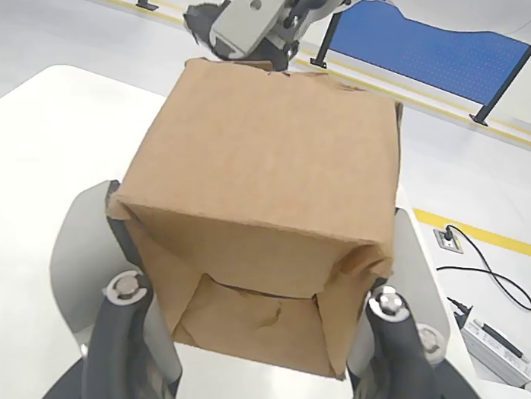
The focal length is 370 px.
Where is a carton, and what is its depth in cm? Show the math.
Pixel: (268, 170)
Endpoints: (122, 180), (393, 241)
Size in pixels = √((393 - 122)² + (241 - 180)²) = 278 px
Real size ≈ 7.1 cm
Depth = focal length × real size / size in pixels = 370 × 7.1 / 278 = 9.4 cm
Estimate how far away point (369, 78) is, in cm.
306.2
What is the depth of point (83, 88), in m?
0.515
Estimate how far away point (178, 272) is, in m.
0.112
